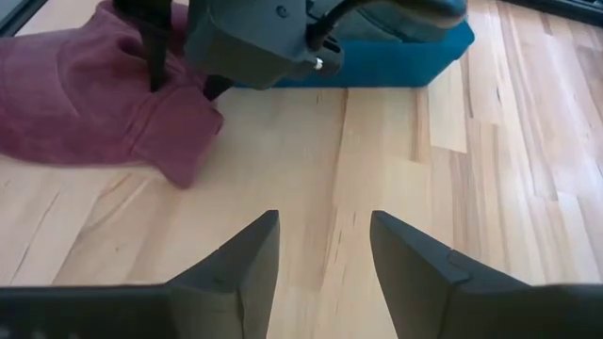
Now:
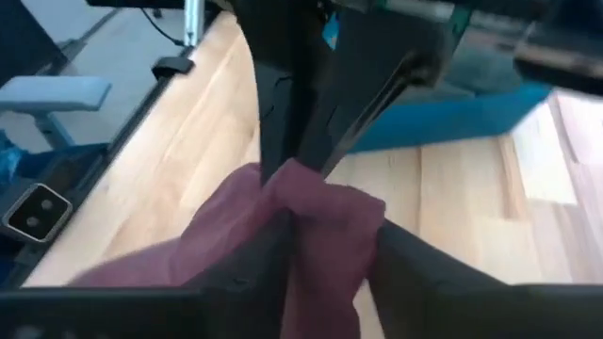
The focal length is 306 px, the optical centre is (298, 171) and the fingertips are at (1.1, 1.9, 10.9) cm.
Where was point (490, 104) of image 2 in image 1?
[414, 54]
